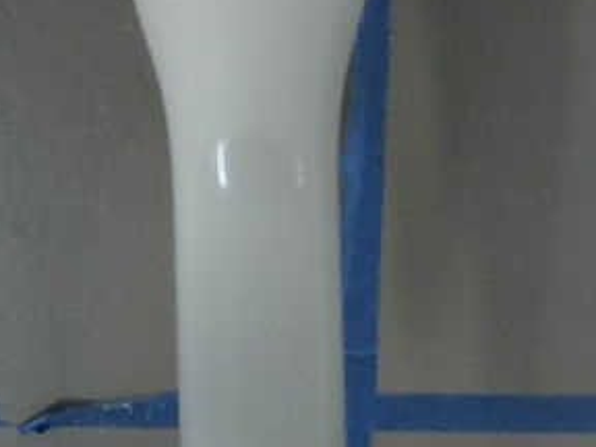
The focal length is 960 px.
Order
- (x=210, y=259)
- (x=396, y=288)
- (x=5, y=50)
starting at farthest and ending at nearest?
(x=396, y=288), (x=5, y=50), (x=210, y=259)

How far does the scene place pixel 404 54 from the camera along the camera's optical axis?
0.20 meters

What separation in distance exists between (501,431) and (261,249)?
11.4 cm

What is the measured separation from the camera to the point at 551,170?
0.680ft

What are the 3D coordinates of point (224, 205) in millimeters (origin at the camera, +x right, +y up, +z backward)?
(-10, 3, -136)

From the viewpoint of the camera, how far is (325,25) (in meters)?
0.14

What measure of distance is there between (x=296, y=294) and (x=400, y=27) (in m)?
0.08

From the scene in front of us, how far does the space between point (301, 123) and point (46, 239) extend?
9.1 cm

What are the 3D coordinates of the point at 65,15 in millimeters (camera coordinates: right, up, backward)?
(-47, 43, -193)

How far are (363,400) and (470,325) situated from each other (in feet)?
0.10

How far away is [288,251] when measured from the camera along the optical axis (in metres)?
0.14

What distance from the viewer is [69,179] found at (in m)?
0.20

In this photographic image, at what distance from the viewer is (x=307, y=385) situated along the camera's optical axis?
0.14 meters

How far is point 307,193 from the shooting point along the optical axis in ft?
0.46

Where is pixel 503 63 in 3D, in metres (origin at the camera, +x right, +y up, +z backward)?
(0.041, 0.032, -0.199)

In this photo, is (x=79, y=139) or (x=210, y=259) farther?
(x=79, y=139)

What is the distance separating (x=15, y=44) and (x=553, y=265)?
124mm

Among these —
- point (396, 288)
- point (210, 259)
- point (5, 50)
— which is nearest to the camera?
point (210, 259)

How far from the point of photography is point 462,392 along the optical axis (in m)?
0.22

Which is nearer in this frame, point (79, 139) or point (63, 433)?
point (79, 139)

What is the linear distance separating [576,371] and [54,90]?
0.428ft

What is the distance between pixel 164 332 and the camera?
21.7 cm

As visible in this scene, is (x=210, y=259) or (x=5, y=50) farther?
(x=5, y=50)
